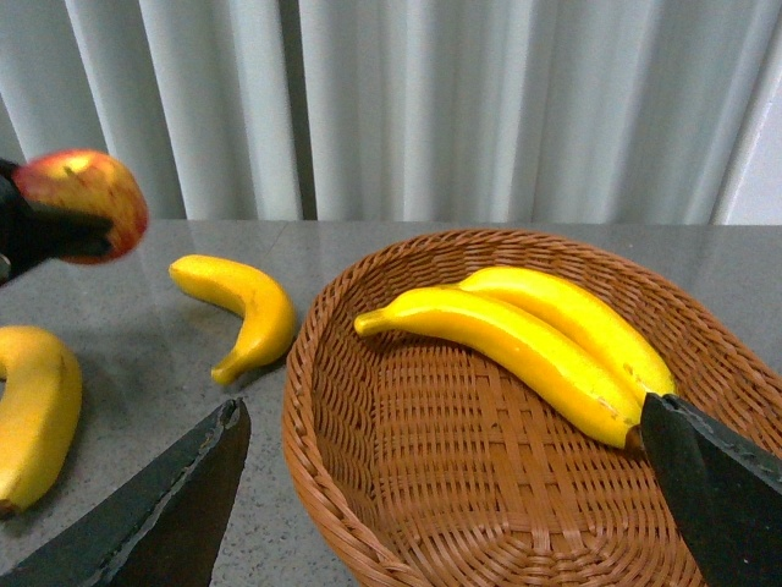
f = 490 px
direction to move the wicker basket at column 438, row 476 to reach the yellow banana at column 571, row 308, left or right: right
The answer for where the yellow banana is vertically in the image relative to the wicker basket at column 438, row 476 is up.
